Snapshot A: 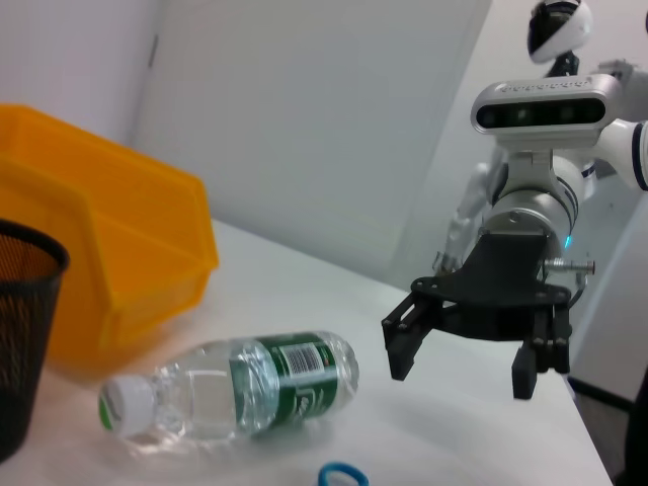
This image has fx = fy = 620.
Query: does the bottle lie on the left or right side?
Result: left
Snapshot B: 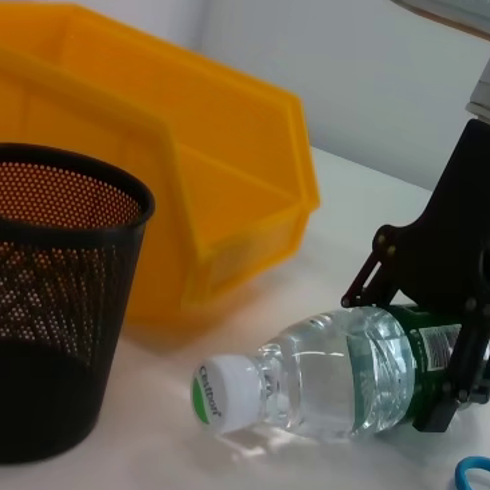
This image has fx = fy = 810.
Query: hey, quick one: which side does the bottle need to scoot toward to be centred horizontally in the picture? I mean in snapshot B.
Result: left
